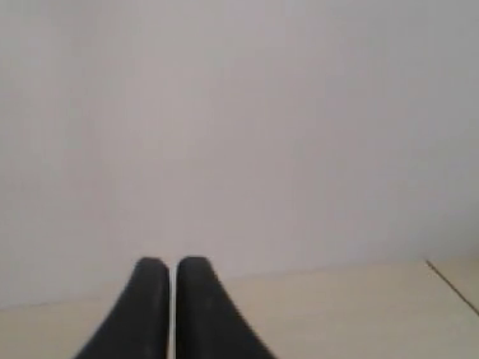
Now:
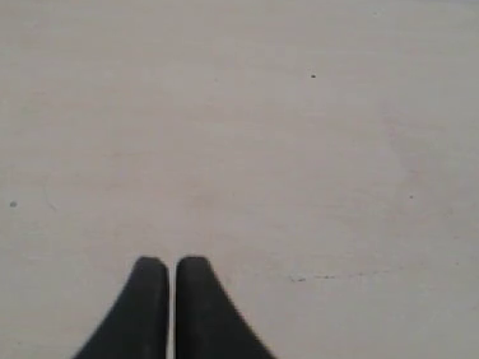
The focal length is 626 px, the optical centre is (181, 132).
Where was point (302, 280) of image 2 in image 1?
out of view
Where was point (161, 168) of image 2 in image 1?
out of view
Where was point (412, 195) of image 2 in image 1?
out of view
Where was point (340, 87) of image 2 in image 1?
out of view
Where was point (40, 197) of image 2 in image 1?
out of view
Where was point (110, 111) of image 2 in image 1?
out of view
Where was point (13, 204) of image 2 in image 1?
out of view
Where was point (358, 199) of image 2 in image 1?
out of view
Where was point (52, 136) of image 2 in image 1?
out of view
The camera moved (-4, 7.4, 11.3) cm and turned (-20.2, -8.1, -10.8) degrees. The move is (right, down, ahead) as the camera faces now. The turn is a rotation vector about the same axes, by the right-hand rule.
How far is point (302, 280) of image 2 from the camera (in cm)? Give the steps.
In image 1: out of view, so can't triangulate
Depth ≈ 33.7 cm
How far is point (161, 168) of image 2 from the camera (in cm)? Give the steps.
In image 1: out of view, so can't triangulate
Depth ≈ 41.2 cm
